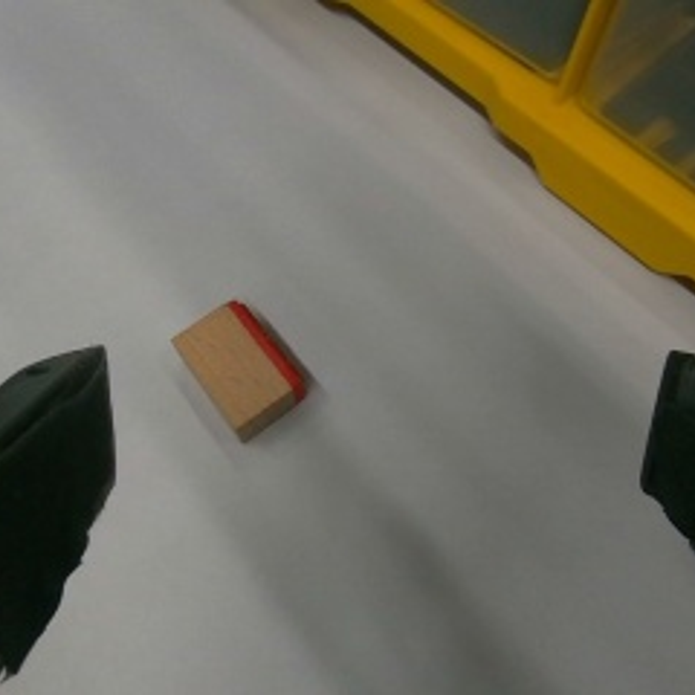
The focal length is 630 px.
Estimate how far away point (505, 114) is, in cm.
21.6
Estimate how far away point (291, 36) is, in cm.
26.2
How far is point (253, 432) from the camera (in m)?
0.187
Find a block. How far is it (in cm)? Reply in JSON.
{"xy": [238, 369], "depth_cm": 18.2}
